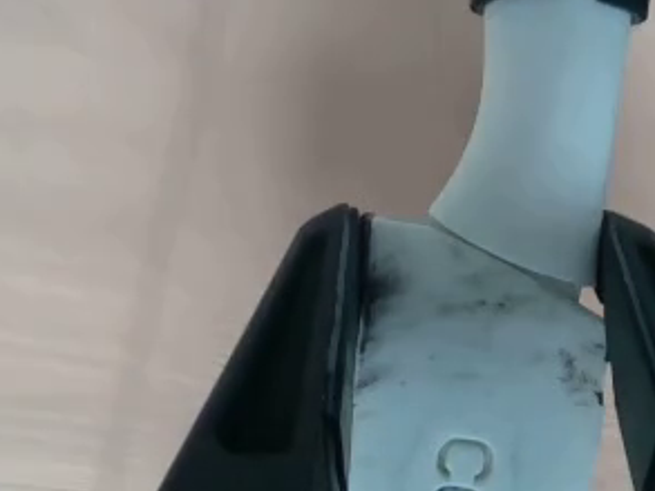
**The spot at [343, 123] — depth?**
274 mm

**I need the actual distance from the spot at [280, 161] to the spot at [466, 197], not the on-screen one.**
148 mm

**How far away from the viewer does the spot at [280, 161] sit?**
273 mm

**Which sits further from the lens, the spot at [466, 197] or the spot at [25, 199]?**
the spot at [25, 199]

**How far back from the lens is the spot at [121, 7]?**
296 mm

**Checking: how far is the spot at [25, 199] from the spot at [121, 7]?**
83 mm

